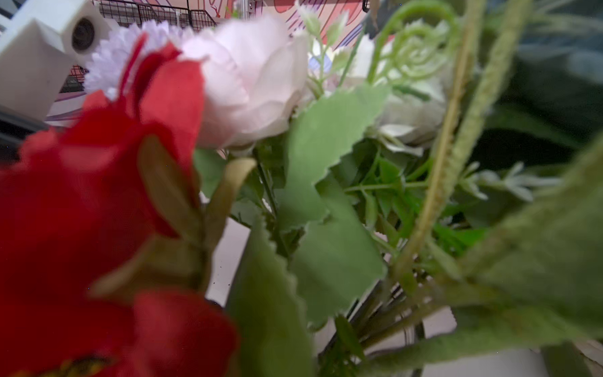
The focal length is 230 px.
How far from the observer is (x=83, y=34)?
4.87 inches

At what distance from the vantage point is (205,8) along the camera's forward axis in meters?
0.561

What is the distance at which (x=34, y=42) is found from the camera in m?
0.107

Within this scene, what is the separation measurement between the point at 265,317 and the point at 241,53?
64mm

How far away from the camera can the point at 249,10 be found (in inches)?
25.03

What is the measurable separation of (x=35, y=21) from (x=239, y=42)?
0.138 meters

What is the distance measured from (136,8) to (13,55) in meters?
0.475

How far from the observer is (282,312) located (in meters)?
0.056

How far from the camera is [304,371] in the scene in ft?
0.195

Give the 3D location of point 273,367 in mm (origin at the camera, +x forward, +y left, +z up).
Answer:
(54, 7, -40)

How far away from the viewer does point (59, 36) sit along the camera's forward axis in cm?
11.0

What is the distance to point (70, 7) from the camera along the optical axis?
11.1 centimetres

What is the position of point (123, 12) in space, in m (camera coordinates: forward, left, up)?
(0.418, 0.359, 0.333)

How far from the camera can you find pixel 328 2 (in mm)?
530

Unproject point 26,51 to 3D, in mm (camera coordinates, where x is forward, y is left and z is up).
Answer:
(105, 146, 68)
